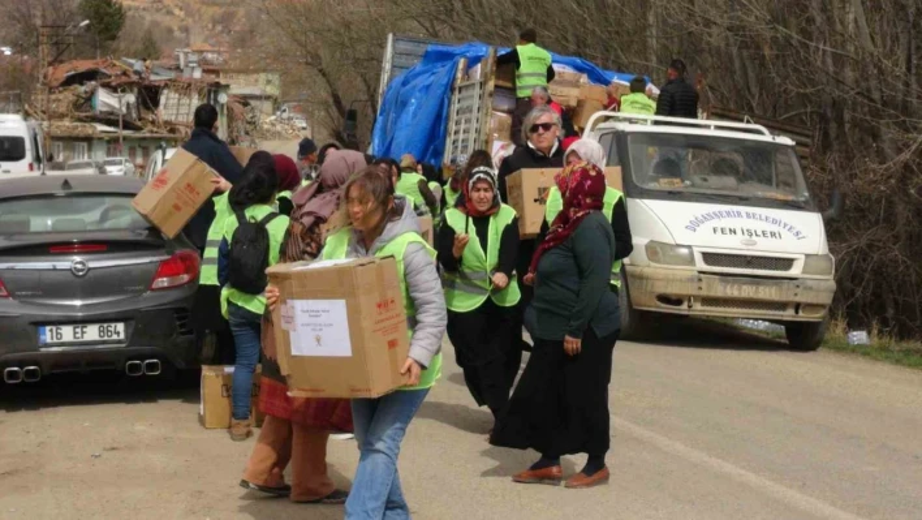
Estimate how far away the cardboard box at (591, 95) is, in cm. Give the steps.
Edges: (579, 90), (607, 96)
Actual span ≈ 35.7 cm
Span in pixels = sqrt((607 - 579)^2 + (96 - 90)^2) = 29 px
Focal length ≈ 1410 px
Depth = focal length * actual span / span in pixels = 1410 * 35.7 / 29 = 1735.8 cm
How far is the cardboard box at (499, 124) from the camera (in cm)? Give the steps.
Edges: (500, 111), (500, 140)
Actual span ≈ 32.7 cm
Span in pixels = 140 - 111 = 29 px
Depth = focal length * actual span / span in pixels = 1410 * 32.7 / 29 = 1589.9 cm
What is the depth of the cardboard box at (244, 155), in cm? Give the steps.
Edges: (230, 150), (256, 150)
Actual span ≈ 23.7 cm
Span in pixels = 256 - 230 = 26 px
Depth = focal length * actual span / span in pixels = 1410 * 23.7 / 26 = 1285.3 cm
